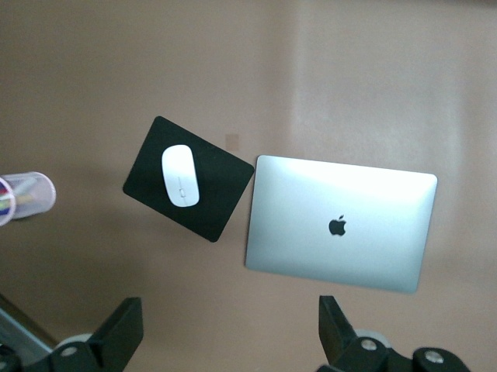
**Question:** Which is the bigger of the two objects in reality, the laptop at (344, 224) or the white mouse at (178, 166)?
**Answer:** laptop

